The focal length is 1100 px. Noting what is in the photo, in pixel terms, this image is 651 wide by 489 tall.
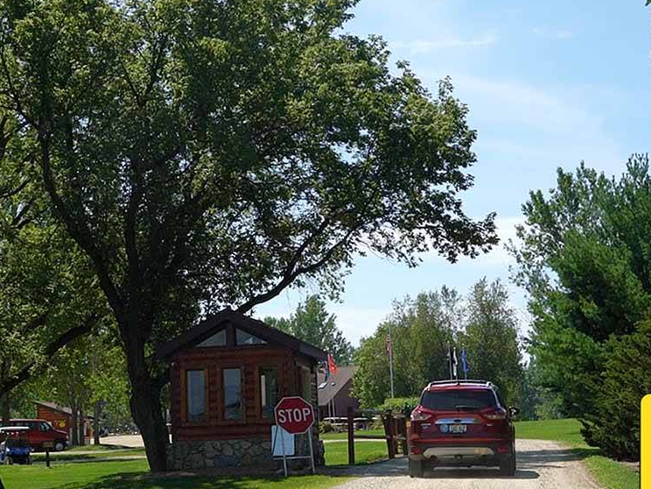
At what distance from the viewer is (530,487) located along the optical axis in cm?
2038

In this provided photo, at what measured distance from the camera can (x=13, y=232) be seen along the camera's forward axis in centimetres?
2843

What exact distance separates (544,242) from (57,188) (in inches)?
1813

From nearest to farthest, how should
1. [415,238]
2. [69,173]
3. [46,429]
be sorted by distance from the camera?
[69,173], [415,238], [46,429]

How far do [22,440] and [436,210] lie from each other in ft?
96.4

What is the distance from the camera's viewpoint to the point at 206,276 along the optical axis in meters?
34.5

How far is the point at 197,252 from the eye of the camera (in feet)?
111

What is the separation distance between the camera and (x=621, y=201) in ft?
117

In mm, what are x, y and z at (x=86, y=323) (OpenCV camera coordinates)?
(-7524, 2490, 34876)

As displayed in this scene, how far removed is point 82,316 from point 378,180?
409 inches

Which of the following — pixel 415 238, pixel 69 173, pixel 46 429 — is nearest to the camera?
pixel 69 173

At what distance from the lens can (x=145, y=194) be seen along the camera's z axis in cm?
3083

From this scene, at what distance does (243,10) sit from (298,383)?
10410mm

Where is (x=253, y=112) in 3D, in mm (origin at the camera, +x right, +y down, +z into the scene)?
(-2024, -3697, 30892)

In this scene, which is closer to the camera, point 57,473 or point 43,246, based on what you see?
point 43,246

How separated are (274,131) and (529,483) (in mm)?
14434

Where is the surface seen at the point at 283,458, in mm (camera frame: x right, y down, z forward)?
(-1075, 5432, 27991)

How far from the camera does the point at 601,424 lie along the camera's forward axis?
28144 mm

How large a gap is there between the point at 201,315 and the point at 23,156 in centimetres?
743

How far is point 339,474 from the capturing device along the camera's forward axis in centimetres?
2688

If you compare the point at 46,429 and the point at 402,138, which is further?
the point at 46,429

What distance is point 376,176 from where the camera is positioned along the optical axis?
109 feet
